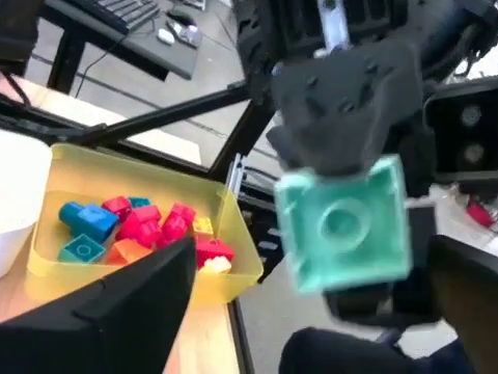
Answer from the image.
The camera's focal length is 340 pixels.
Find the gripper displacement, left-right and up-down in the camera view, that aligns it with the pale green block @ (x=349, y=220).
Adjust 8 millimeters right and 16 millimeters up.
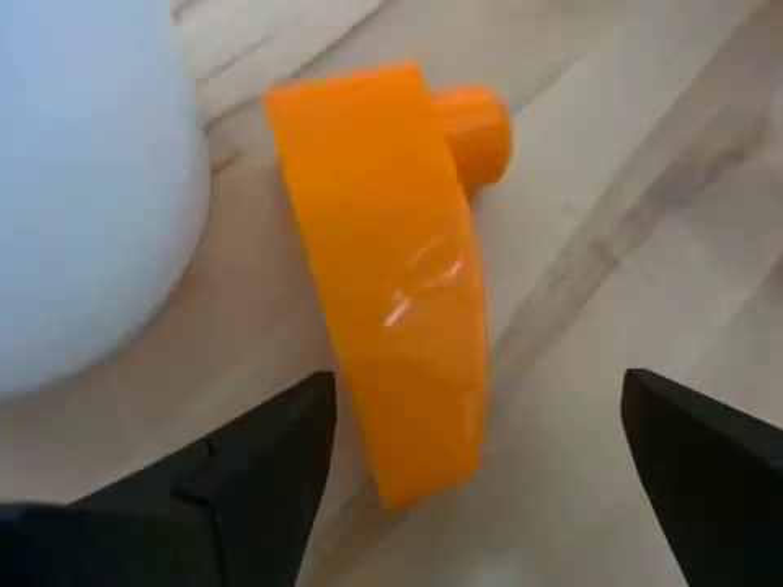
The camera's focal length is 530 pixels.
Find the gripper displacement, left-right and up-down in the camera view, that aligns it with the orange block.
Adjust 19 millimeters left and 25 millimeters up.
